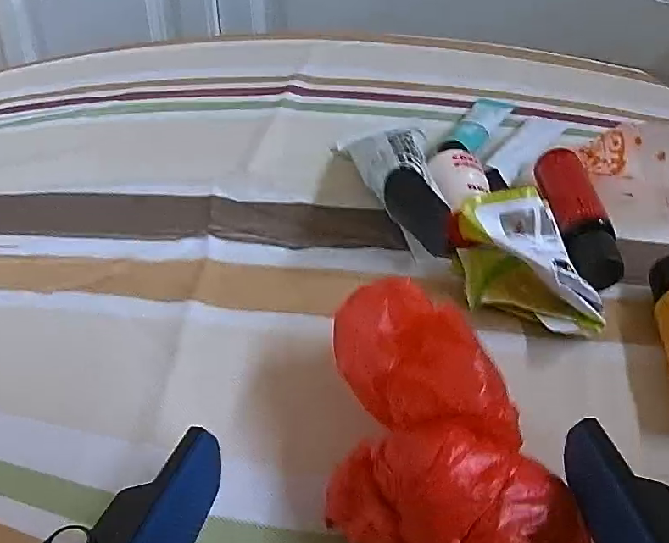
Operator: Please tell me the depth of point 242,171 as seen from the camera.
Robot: about 24.7 centimeters
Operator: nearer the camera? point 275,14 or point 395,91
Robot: point 395,91
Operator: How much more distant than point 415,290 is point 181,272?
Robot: about 6.7 centimeters
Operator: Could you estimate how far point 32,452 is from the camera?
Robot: about 14.1 centimeters
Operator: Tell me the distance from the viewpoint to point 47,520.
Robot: about 12.5 centimeters
